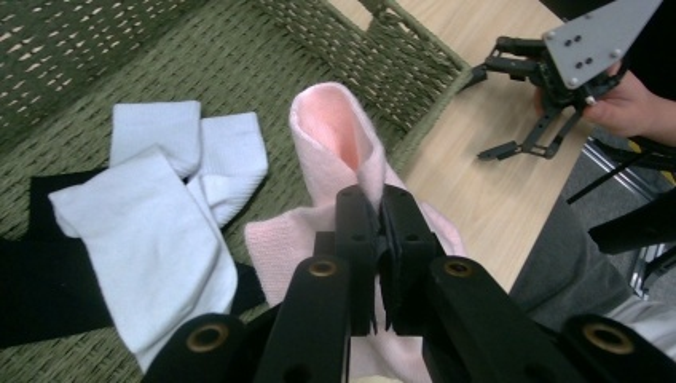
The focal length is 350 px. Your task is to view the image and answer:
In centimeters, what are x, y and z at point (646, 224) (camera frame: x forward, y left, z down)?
(50.4, -45.2, 4.7)

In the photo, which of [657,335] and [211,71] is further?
[657,335]

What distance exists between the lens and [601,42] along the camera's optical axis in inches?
10.85

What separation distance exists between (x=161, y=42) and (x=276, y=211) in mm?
192

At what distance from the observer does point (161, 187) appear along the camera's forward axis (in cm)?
26.2

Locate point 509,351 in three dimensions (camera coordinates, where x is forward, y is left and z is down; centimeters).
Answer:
(5.1, -2.5, 2.4)

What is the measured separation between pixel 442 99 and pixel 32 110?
0.314 m

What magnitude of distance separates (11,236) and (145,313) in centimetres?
12.3

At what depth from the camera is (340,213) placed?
94mm

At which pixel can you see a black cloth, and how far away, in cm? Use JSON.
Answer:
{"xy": [50, 294], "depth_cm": 23.8}

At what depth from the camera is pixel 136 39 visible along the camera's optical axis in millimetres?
310

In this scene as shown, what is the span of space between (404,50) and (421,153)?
119 mm

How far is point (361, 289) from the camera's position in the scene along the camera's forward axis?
8.0cm

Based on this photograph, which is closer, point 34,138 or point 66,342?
point 66,342

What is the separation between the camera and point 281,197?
312 millimetres

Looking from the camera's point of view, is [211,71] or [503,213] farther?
[503,213]

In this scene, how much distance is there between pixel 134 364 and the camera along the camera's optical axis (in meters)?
0.253

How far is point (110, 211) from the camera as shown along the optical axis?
0.827ft
